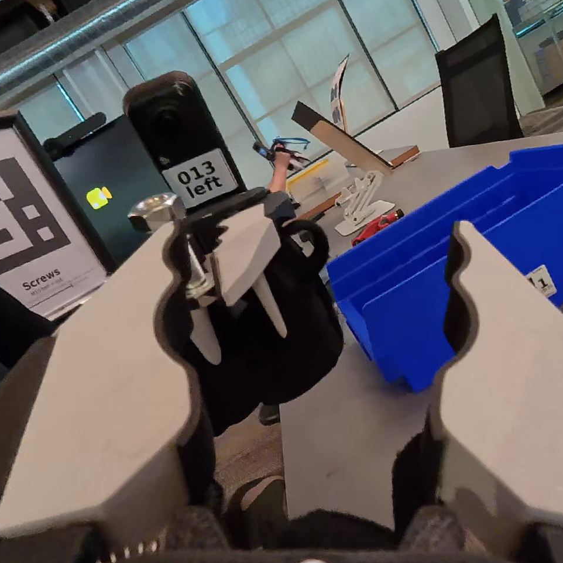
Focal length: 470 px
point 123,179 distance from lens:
377.8 cm
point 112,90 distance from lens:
464.1 cm
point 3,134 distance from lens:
74.6 cm
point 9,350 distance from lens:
37.7 cm
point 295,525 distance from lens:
35.6 cm
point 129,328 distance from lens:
9.3 cm
